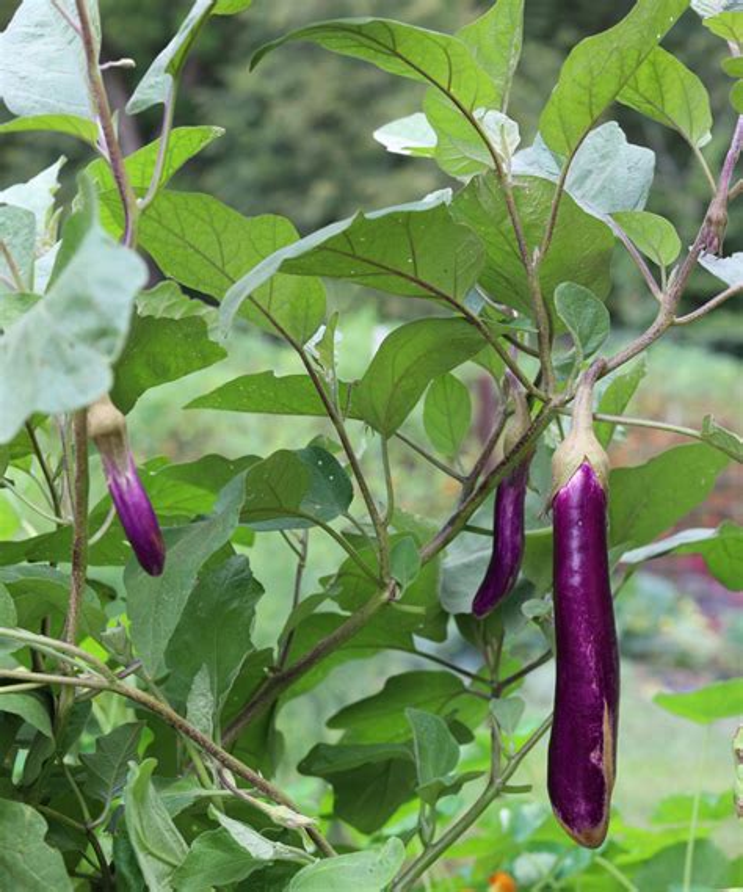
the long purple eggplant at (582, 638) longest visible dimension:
24.2 cm
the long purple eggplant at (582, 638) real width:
3.2 cm
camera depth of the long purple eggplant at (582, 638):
118.9 cm
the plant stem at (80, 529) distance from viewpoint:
119.1 cm
